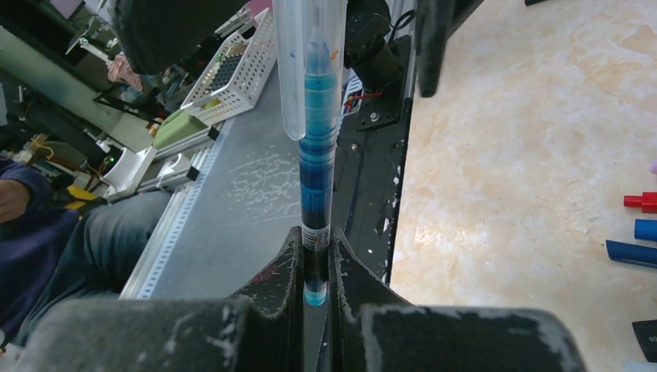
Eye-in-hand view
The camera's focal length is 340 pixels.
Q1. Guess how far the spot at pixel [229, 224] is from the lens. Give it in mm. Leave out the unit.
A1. 574

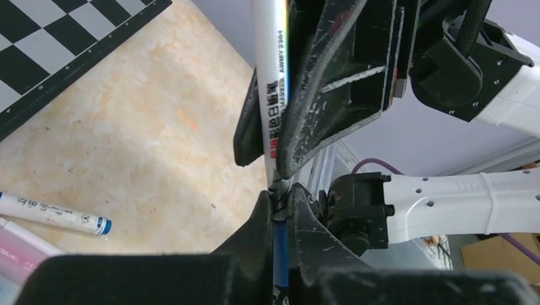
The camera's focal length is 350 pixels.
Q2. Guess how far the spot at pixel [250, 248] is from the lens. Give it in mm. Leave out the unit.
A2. 86

